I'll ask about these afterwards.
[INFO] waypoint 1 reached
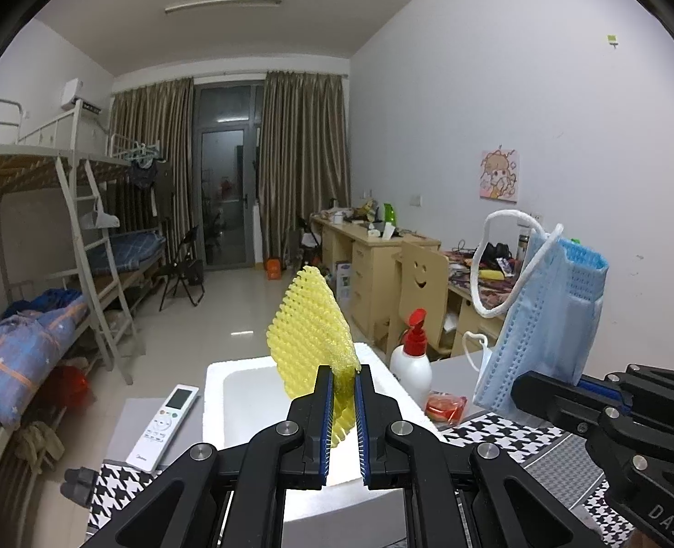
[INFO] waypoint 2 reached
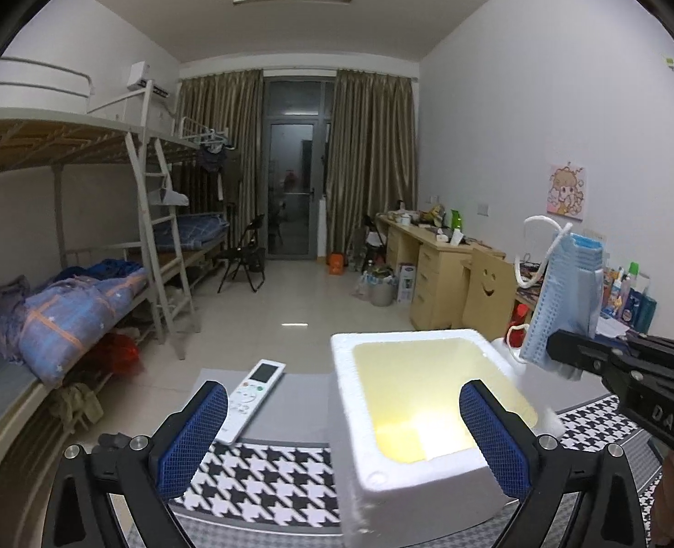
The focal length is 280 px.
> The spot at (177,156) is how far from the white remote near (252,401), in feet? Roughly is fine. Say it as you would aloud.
ten feet
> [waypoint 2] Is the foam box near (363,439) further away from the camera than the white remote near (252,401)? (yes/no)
no
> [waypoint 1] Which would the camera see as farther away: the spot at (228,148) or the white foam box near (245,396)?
the spot at (228,148)
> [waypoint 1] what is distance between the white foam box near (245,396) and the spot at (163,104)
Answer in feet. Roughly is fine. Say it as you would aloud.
thirteen feet
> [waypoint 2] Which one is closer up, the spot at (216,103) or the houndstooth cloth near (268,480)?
the houndstooth cloth near (268,480)
